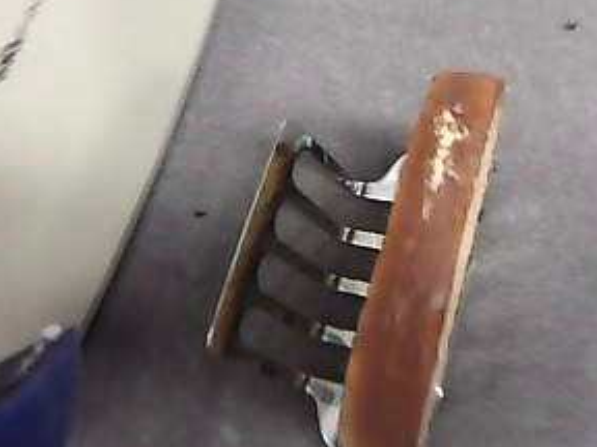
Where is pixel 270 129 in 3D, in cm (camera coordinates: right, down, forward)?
(-1.2, -3.9, 39.0)

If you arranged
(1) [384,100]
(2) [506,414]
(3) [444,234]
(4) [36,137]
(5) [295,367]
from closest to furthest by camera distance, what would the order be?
(3) [444,234]
(4) [36,137]
(2) [506,414]
(5) [295,367]
(1) [384,100]

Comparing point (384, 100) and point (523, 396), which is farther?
point (384, 100)

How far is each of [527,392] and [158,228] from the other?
16.0cm

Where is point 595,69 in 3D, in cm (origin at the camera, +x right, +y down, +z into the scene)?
(11.7, -6.1, 35.9)

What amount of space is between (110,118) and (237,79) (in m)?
0.080

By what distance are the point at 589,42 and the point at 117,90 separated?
0.599 feet

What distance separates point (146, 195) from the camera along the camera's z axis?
0.378m

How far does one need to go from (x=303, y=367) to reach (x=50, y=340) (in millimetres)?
242

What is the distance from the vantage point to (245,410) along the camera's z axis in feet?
1.170

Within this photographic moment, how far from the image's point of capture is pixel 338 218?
367mm

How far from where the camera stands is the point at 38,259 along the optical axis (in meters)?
0.321

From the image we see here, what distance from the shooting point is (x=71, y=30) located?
302mm

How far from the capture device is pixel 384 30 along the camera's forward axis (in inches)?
15.33

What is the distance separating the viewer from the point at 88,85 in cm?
31.8

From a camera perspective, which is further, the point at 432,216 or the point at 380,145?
the point at 380,145

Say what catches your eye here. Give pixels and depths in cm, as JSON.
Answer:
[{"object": "rack", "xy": [285, 274], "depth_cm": 36.5}, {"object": "bread", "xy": [425, 270], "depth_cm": 20.6}]

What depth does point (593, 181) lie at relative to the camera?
0.346 m
